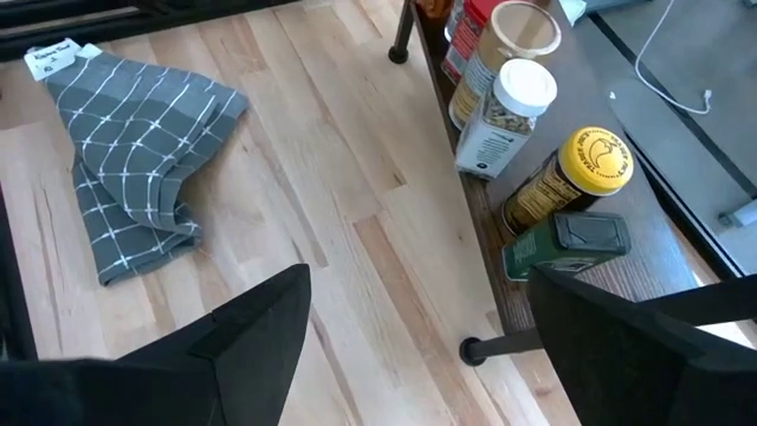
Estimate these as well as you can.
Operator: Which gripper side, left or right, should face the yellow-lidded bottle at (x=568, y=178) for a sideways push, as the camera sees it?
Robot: right
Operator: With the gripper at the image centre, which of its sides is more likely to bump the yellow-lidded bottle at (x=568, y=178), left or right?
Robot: right
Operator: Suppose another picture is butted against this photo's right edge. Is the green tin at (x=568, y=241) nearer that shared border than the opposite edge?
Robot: yes
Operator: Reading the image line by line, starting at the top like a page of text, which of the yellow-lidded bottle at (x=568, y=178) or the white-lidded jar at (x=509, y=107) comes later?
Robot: the yellow-lidded bottle
